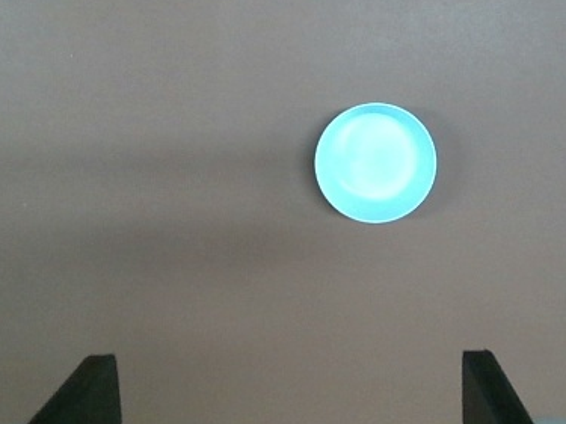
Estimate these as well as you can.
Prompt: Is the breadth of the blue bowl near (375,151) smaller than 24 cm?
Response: Yes.

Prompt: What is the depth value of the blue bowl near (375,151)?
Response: 61.2 cm.

